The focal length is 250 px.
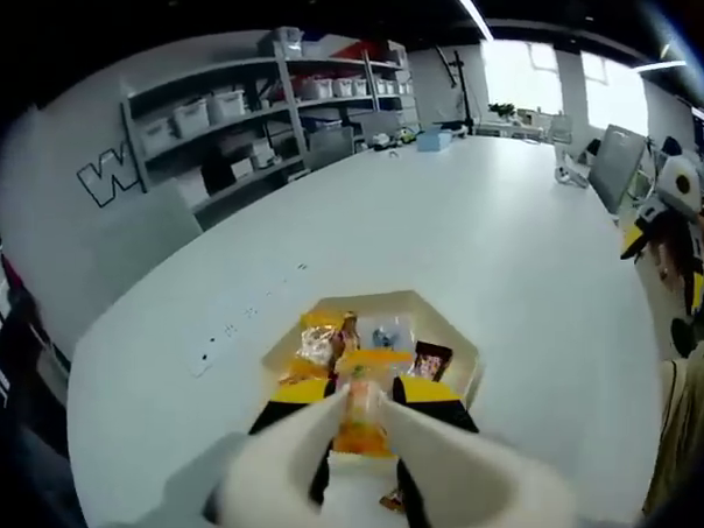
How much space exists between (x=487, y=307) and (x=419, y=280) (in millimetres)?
106

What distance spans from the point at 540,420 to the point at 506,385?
54mm

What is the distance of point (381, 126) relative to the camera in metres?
2.473

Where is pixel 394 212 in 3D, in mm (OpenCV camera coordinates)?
(96, -116, 542)

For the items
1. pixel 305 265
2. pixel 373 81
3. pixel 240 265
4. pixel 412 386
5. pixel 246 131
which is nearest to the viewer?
pixel 412 386

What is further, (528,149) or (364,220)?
(528,149)

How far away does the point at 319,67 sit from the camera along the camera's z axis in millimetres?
2230

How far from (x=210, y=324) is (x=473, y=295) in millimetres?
403

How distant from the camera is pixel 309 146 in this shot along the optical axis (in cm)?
220.3

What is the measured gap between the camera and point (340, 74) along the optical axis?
2.621 metres

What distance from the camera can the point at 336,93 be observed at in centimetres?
240.7

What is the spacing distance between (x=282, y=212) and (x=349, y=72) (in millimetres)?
3214

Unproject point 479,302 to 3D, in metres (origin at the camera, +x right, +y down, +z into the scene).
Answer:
(0.160, 0.048, 0.278)

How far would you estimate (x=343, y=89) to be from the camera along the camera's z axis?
239.3 centimetres

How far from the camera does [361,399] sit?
120mm

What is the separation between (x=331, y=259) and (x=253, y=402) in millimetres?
273

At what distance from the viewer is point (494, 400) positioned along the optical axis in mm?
174

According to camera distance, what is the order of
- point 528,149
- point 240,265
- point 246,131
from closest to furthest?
1. point 240,265
2. point 528,149
3. point 246,131

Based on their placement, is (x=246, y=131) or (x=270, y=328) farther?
(x=246, y=131)

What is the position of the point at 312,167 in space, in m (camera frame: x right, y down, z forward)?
(-0.378, -0.928, 2.215)

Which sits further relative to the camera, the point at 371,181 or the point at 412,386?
the point at 371,181

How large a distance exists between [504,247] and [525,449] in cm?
31.5

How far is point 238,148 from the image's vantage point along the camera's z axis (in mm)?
2062
